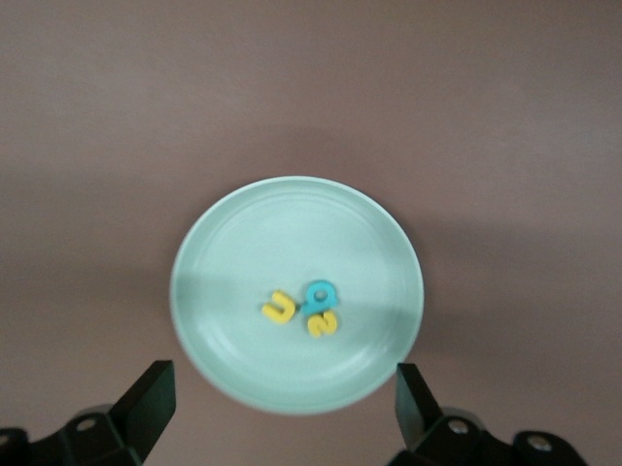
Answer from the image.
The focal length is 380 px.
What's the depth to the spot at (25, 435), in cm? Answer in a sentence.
The estimated depth of the spot at (25, 435) from the camera is 9.7 centimeters.
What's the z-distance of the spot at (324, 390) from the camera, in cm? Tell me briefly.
The depth at the spot at (324, 390) is 32.8 centimeters.
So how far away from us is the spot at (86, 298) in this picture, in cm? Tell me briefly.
The depth at the spot at (86, 298) is 32.8 centimeters.
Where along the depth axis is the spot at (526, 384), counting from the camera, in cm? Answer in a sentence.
Along the camera's viewing axis, the spot at (526, 384) is 33.9 centimeters out.
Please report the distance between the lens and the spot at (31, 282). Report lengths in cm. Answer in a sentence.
The distance from the camera to the spot at (31, 282) comes out to 32.6 centimeters.
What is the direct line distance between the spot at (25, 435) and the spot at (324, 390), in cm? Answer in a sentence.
The vector from the spot at (25, 435) to the spot at (324, 390) has a length of 25.9 centimeters.
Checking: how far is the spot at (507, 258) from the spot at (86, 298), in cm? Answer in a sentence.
In the real scene, the spot at (507, 258) and the spot at (86, 298) are separated by 36.5 centimeters, point to point.
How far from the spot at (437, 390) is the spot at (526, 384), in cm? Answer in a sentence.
Going straight from the spot at (526, 384) to the spot at (437, 390) covers 8.0 centimeters.
